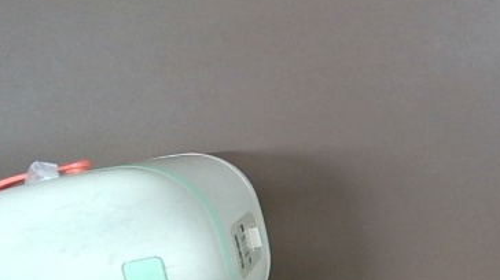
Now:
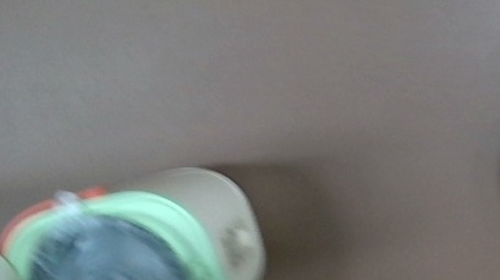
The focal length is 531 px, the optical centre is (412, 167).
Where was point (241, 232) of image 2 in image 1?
[250, 230]
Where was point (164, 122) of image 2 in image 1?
[163, 100]
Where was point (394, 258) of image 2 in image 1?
[425, 273]
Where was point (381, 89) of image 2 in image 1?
[422, 74]
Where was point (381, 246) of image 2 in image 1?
[410, 258]
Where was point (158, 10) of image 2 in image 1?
out of view
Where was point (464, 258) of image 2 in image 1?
out of view
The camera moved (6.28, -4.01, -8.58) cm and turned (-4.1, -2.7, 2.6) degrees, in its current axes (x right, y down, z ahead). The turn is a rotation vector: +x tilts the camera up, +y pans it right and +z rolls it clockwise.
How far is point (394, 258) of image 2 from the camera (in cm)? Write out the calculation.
Same point in image 1: (425, 273)
Lens distortion: small
Without the rotation = (425, 273) rotated by (4.1, 2.7, -2.6) degrees = (454, 233)
Disparity in x = 454 - 394 = 60 px
Pixels from centre = 454 - 412 = 42 px
Depth = (focal length * move right - pixels from centre * move ahead) / disparity = (531 * 6.28 - 42 * (-8.58)) / 60 = (3334.68 - (-360.36)) / 60 = 3695.04 / 60 = 61.6 cm
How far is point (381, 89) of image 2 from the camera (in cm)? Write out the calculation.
Same point in image 1: (422, 74)
Lens distortion: small
Without the rotation = (422, 74) rotated by (4.1, 2.7, -2.6) degrees = (442, 33)
Disparity in x = 442 - 381 = 61 px
Pixels from centre = 442 - 412 = 30 px
Depth = (focal length * move right - pixels from centre * move ahead) / disparity = (531 * 6.28 - 30 * (-8.58)) / 61 = (3334.68 - (-257.4)) / 61 = 3592.08 / 61 = 58.9 cm
